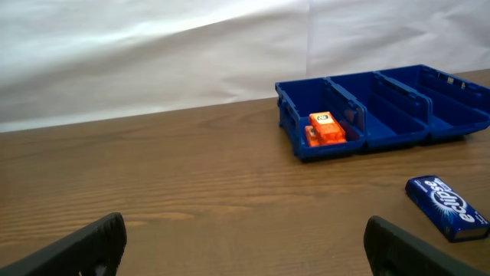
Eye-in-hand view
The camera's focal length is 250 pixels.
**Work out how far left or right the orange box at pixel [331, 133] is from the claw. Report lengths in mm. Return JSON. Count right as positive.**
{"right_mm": 122}

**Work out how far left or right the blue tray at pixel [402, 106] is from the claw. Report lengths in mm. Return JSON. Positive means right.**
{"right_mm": 247}

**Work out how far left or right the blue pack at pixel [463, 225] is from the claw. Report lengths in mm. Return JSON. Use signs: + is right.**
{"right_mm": 218}

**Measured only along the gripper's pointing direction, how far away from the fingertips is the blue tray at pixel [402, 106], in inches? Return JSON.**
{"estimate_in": 13}

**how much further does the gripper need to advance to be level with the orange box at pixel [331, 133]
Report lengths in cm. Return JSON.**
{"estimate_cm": 28}

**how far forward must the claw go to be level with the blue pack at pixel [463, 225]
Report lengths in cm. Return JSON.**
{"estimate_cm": 13}

